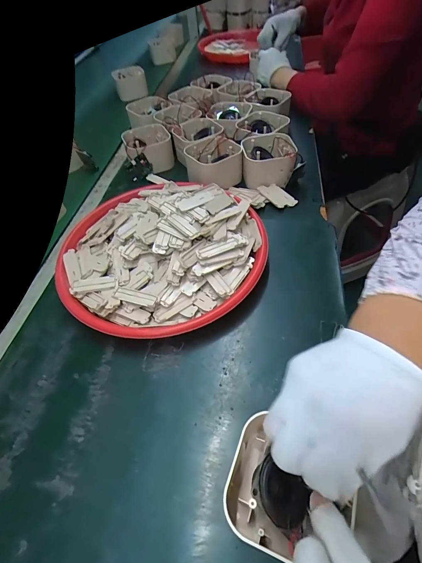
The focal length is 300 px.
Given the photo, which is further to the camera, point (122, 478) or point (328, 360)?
point (122, 478)

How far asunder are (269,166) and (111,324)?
36.0cm

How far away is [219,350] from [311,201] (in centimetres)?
31.0

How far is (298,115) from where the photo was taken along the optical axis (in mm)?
714

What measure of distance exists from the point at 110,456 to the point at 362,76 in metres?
0.938

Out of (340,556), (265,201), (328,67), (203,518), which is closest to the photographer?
(340,556)

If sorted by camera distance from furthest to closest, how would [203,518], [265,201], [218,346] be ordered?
[265,201] → [218,346] → [203,518]

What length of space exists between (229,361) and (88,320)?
0.175 metres

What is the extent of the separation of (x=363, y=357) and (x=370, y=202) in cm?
90.9

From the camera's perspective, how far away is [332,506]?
0.676 ft

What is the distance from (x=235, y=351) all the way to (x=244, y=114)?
0.532 m

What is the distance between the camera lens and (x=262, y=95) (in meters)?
0.696

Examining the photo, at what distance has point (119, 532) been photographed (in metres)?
0.259

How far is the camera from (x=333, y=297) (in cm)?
39.2

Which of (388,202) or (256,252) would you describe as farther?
(388,202)

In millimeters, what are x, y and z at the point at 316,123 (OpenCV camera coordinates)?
(265, -398, 768)

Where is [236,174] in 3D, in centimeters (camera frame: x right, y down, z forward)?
(4.6, -19.0, 54.5)

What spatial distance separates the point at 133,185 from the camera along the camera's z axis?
1.954 feet

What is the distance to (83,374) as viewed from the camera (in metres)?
0.353

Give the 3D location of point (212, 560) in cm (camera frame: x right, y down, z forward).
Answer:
(0.1, 22.2, 24.3)

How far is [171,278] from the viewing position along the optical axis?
1.304 ft

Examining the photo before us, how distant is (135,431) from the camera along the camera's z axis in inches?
12.20

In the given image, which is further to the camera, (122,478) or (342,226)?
(342,226)
